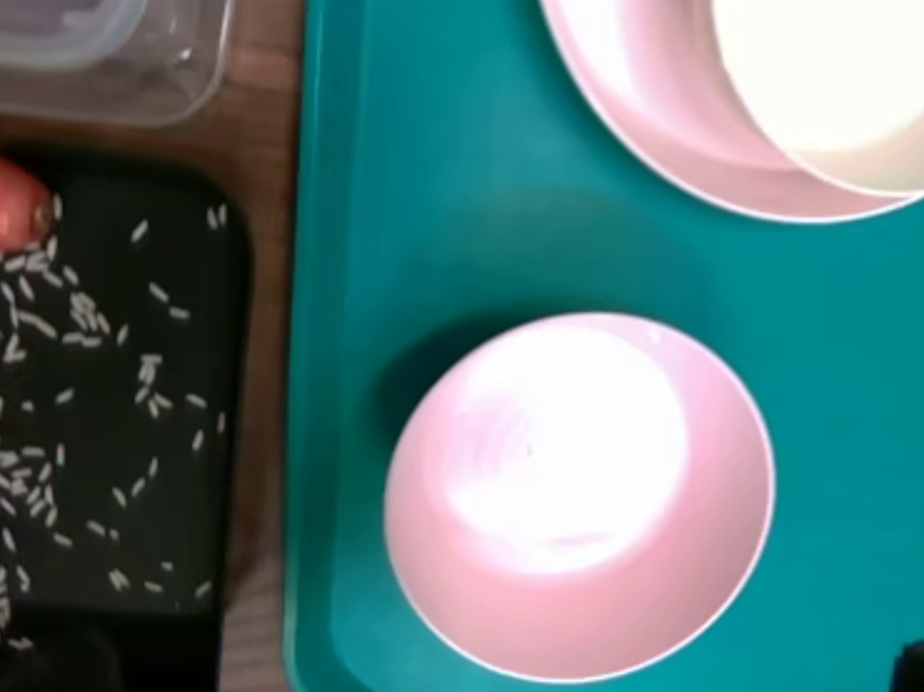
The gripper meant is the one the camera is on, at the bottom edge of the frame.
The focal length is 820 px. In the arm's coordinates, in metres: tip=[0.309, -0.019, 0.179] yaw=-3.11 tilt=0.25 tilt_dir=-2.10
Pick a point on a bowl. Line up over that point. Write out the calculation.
Bowl: at (580, 498)
Spot straight below the gripper: (428, 353)
Offset right in the image ≈ 0.053 m
Offset up in the image ≈ -0.053 m
Image right, in the arm's axes = (cos(yaw), sin(yaw)) = (cos(-3.11), sin(-3.11)) = (-1.000, -0.032)
Image up, in the arm's axes = (-sin(yaw), cos(yaw)) = (0.032, -1.000)
Move = offset right × image right + offset up × image up = 0.053 × (-1.000, -0.032) + (-0.053) × (0.032, -1.000) = (-0.055, 0.051) m
Goal = tip + move = (0.309, -0.019) + (-0.055, 0.051) = (0.254, 0.032) m
Distance to move = √((-0.055)² + 0.051²) = 0.075 m
Lined up before moving (within 0.02 m)? 0.075 ≥ 0.02, so no
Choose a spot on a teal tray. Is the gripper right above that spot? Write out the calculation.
Teal tray: at (485, 218)
Spot straight below the gripper: (428, 353)
Offset right in the image ≈ 0.018 m
Offset up in the image ≈ 0.044 m
Image right, in the arm's axes = (cos(yaw), sin(yaw)) = (cos(-3.11), sin(-3.11)) = (-1.000, -0.032)
Image up, in the arm's axes = (-sin(yaw), cos(yaw)) = (0.032, -1.000)
Move = offset right × image right + offset up × image up = 0.018 × (-1.000, -0.032) + 0.044 × (0.032, -1.000) = (-0.017, -0.045) m
Goal = tip + move = (0.309, -0.019) + (-0.017, -0.045) = (0.292, -0.064) m
Distance to move = √((-0.017)² + (-0.045)²) = 0.048 m
Lined up (within 0.02 m)? 0.048 ≥ 0.02, so no
